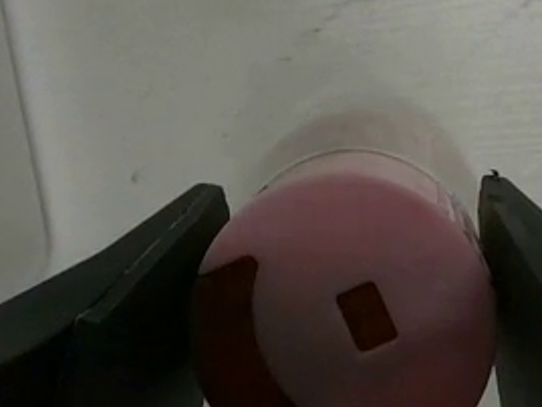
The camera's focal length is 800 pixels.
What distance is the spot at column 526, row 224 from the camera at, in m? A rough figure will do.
Estimated at 0.11 m.
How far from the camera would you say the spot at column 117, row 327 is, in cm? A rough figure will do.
It's about 10 cm away.
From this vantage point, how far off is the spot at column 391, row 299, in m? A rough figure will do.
0.11 m or so.
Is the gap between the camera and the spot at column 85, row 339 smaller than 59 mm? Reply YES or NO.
NO
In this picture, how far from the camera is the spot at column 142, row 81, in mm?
That's 240 mm.
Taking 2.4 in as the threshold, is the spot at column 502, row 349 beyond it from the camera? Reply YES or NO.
YES
